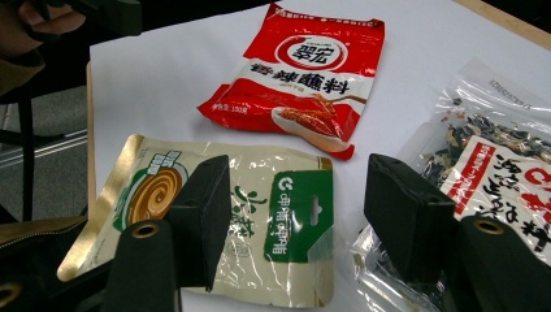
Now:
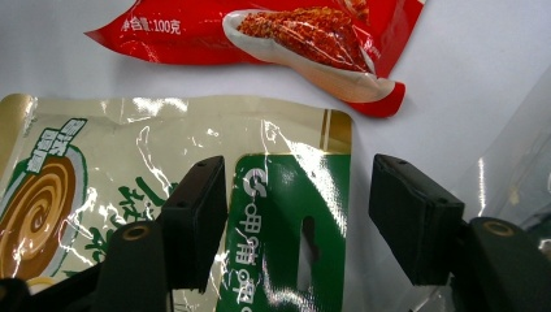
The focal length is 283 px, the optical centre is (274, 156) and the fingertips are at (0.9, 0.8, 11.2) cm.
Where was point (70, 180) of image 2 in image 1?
[178, 179]
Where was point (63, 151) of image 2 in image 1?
[171, 165]
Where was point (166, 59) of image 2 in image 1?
[233, 126]
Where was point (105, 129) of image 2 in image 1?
[196, 156]
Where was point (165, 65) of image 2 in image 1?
[229, 129]
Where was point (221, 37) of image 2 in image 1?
[268, 117]
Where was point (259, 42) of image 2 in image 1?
[287, 121]
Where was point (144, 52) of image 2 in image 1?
[222, 121]
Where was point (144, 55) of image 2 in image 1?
[221, 122]
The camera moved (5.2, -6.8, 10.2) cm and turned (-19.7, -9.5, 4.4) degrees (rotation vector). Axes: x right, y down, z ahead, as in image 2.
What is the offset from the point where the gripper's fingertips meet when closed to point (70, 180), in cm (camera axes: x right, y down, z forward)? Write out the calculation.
Match in image 1: (178, 179)
Lens distortion: small
Corrected for the turn = (178, 179) rotated by (19.7, 9.5, -4.4) degrees = (225, 86)
Shift in x = 225 - 70 = 155 px
Pixels from centre = 225 - 274 = -49 px
Depth = (focal length * move right - pixels from centre * move ahead) / shift = (283 * 5.2 - (-49) * 10.2) / 155 = (1471.6 - (-499.8)) / 155 = 1971.4 / 155 = 12.7 cm
Right of the camera = (x - centre x) * depth / focal length = (70 - 274) * 12.7 / 283 = -9.2 cm
Down from the camera = (y - centre y) * depth / focal length = (180 - 156) * 12.7 / 283 = 1.1 cm
From the fingertips = (right, down, depth) - fingertips = (-9.2, 1.1, 12.7) - (0.9, 0.8, 11.2) = (-10.1, 0.3, 1.5) cm
Between the fingers? no
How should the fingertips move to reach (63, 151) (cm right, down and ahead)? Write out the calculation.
Match in image 1: (171, 165)
Lens distortion: small
Corrected for the turn = (171, 165) rotated by (19.7, 9.5, -4.4) degrees = (216, 73)
Shift in x = 216 - 63 = 153 px
Pixels from centre = 216 - 274 = -58 px
Depth = (focal length * move right - pixels from centre * move ahead) / shift = (283 * 5.2 - (-58) * 10.2) / 153 = (1471.6 - (-591.6)) / 153 = 2063.2 / 153 = 13.5 cm
Right of the camera = (x - centre x) * depth / focal length = (63 - 274) * 13.5 / 283 = -10.1 cm
Down from the camera = (y - centre y) * depth / focal length = (151 - 156) * 13.5 / 283 = -0.2 cm
From the fingertips = (right, down, depth) - fingertips = (-10.1, -0.2, 13.5) - (0.9, 0.8, 11.2) = (-11.0, -1.0, 2.3) cm
Between the fingers? no
